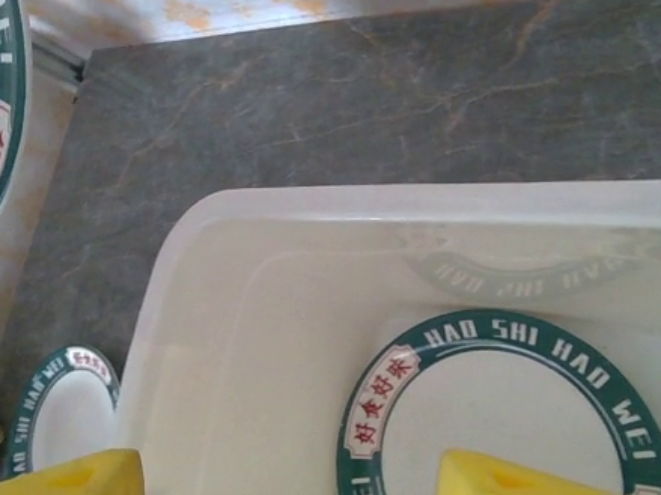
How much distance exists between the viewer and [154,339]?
26.4 centimetres

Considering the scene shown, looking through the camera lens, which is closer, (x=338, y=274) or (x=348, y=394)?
(x=338, y=274)

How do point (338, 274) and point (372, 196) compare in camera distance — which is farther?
point (338, 274)

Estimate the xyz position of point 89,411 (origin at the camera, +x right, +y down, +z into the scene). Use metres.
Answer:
(-0.229, 0.156, 0.540)

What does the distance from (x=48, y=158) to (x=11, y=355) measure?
0.892 feet

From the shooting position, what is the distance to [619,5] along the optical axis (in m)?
0.367

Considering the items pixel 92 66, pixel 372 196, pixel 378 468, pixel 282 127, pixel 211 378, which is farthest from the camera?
pixel 92 66

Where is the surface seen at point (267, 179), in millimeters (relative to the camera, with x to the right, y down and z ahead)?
(-54, -57, 493)

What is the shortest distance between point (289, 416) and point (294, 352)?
0.122ft

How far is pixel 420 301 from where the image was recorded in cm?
34.5

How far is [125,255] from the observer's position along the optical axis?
57.8 centimetres

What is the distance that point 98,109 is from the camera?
0.671m

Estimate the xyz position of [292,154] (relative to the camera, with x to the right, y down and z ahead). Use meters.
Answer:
(-0.031, -0.076, 0.484)

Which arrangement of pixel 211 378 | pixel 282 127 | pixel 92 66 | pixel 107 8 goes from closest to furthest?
pixel 211 378 < pixel 282 127 < pixel 107 8 < pixel 92 66

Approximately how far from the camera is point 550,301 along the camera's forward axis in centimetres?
30.1

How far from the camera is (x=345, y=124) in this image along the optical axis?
461 mm

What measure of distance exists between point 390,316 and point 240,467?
0.126 m

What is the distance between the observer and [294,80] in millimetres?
504

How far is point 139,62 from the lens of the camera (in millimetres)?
647

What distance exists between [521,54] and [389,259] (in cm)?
20.9

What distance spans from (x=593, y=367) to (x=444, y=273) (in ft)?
0.319

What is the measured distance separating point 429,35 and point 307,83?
0.358 feet
